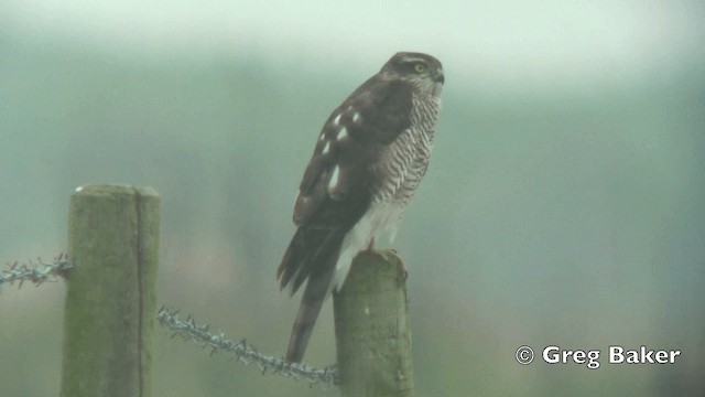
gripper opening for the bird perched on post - 0.1 meters.
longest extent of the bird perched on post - 0.4 meters.
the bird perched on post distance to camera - 1.5 meters.
